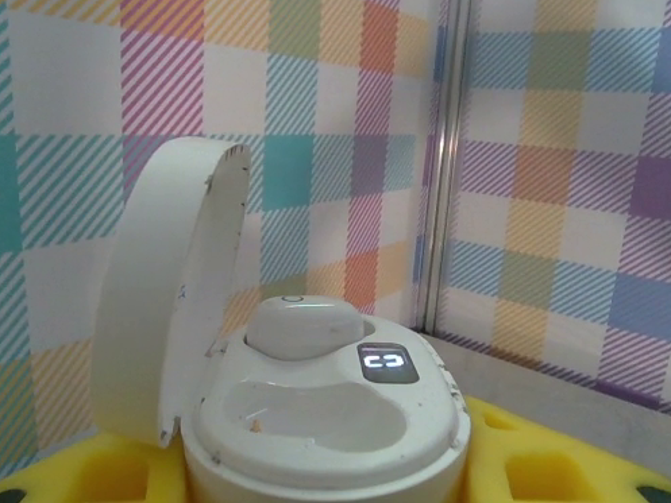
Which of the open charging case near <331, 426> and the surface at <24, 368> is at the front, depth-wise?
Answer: The open charging case near <331, 426>
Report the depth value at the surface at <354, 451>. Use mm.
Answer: Roughly 65 mm
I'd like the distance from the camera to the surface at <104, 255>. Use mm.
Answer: Roughly 458 mm
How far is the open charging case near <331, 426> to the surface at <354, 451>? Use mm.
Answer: Roughly 6 mm
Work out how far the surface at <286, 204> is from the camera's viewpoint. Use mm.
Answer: Roughly 642 mm
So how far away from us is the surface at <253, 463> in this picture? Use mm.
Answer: Roughly 60 mm
